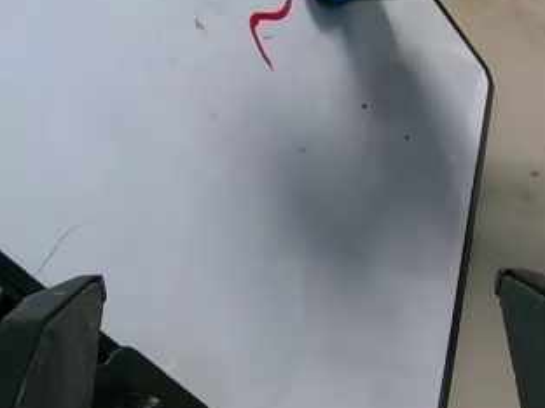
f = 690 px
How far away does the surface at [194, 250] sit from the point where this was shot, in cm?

18.2 cm

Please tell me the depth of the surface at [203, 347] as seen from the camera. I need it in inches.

6.7 in

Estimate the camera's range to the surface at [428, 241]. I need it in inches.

10.8 in

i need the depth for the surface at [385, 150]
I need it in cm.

27.6 cm

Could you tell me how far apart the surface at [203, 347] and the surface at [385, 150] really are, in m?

0.133 m

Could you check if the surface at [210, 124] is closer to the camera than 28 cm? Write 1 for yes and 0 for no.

1

